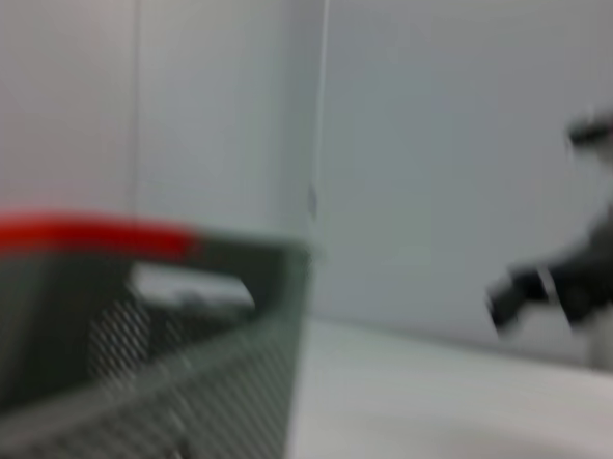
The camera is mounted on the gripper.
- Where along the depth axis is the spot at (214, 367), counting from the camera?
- 31.0 cm.
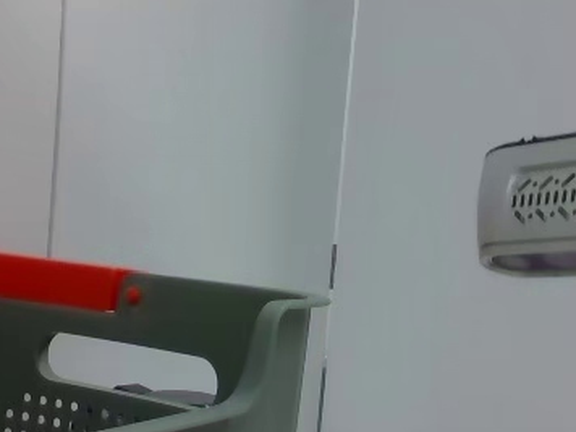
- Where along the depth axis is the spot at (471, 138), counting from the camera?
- 90.8 cm.
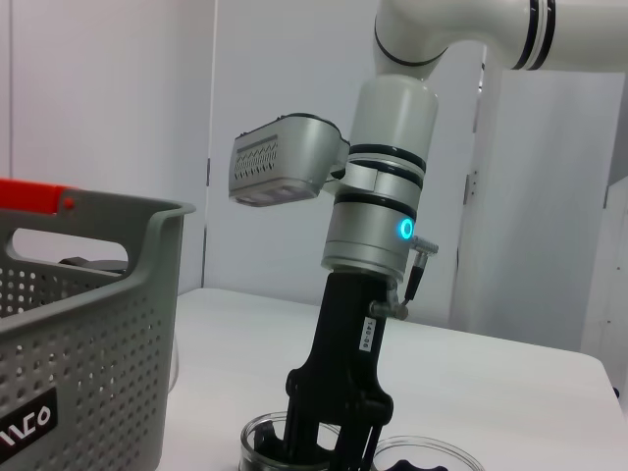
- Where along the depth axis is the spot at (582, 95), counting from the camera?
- 89.1 cm.
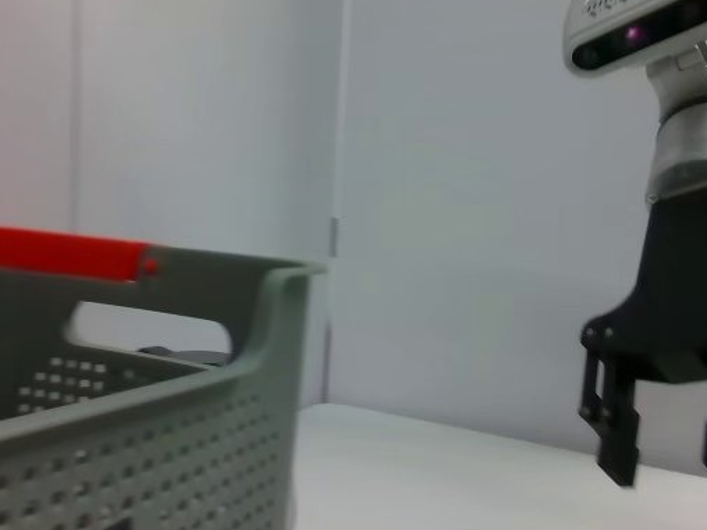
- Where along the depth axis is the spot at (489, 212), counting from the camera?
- 87.7 cm.
